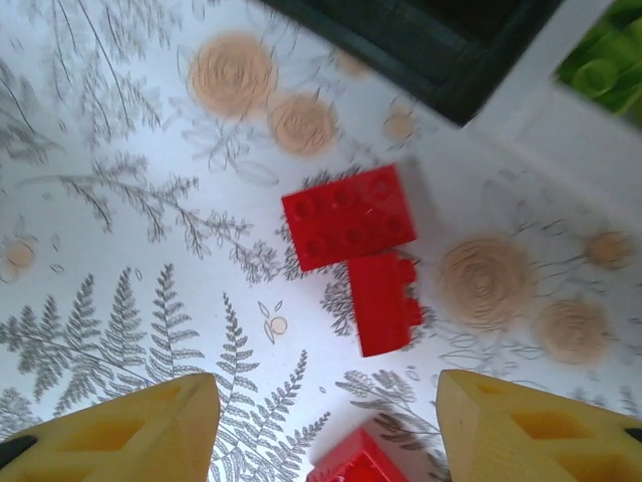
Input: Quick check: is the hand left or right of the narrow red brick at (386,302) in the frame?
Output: Left.
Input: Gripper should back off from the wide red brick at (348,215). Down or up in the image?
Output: Down.
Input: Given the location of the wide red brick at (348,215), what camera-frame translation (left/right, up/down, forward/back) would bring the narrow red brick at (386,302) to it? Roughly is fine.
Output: 1 centimeter left, 3 centimeters up, 0 centimeters forward.
